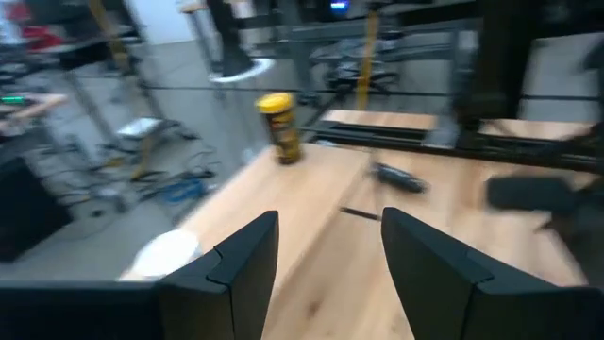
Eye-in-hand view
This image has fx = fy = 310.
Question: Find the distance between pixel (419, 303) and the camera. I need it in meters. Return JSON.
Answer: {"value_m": 0.079}

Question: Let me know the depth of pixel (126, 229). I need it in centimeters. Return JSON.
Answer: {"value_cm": 191.2}

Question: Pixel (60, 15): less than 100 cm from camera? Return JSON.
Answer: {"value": false}

